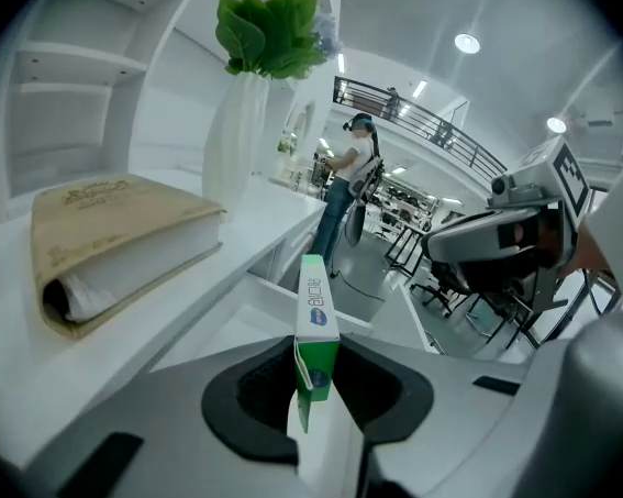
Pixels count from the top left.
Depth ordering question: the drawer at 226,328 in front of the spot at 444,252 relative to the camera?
no

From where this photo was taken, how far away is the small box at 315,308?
10 centimeters

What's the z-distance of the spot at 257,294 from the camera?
34 centimeters

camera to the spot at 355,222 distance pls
169 centimeters

